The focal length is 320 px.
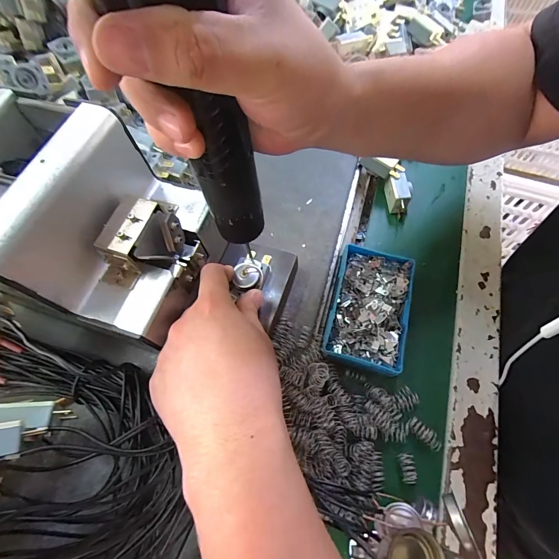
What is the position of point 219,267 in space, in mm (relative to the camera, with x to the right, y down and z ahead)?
(-46, -9, 245)

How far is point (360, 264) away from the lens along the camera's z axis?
1.072 ft

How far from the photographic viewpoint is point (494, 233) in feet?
1.140

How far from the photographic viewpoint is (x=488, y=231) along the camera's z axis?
0.350 metres

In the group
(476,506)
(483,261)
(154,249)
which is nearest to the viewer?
(154,249)

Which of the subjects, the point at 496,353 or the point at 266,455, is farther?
the point at 496,353

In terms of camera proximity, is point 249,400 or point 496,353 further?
point 496,353

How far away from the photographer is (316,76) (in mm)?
139

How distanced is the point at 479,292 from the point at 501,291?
22mm

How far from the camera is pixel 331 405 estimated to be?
264mm

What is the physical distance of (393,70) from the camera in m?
0.186

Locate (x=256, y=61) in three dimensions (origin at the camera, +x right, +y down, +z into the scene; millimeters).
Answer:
(-8, -79, 117)

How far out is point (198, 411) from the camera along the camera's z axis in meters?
0.160

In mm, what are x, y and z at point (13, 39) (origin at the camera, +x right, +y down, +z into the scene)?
(-285, -257, 344)

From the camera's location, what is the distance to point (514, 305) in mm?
302

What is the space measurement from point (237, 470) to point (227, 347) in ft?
0.199

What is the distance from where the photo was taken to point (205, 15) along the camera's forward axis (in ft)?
0.343

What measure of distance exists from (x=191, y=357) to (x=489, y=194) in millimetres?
373

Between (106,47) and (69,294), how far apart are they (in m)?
0.165

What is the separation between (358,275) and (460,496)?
0.198 m

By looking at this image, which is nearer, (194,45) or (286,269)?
(194,45)

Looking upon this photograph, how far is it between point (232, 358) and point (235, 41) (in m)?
0.140

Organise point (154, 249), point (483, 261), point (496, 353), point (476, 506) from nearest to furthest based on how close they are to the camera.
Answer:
point (154, 249)
point (476, 506)
point (496, 353)
point (483, 261)
